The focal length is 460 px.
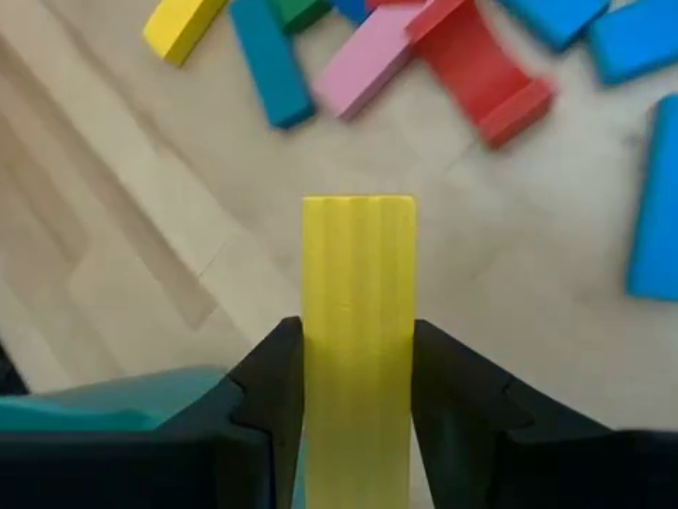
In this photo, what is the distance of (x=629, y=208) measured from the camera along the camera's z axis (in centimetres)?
19.2

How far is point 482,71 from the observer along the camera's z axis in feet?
0.631

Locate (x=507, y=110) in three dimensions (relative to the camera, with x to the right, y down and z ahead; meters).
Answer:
(0.065, -0.055, 0.179)

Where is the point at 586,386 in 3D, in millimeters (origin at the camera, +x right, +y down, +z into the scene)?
(106, 57, 202)

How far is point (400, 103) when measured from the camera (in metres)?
0.224

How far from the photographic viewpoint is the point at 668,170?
17.5 cm

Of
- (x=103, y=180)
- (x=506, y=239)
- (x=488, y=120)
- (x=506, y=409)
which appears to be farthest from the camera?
(x=103, y=180)

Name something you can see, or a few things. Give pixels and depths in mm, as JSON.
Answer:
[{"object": "yellow bar", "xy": [359, 318], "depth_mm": 97}]

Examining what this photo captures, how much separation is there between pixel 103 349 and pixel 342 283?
0.275 m

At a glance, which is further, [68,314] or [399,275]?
[68,314]

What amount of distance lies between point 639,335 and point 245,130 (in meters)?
0.214

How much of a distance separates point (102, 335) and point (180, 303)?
0.246ft

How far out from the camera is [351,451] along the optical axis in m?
0.100

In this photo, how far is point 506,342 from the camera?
0.213 metres

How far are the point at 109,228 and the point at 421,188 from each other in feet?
0.687

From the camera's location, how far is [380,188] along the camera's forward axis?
230 millimetres

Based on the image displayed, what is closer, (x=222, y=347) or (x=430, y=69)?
(x=430, y=69)

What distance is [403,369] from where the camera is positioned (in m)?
0.099
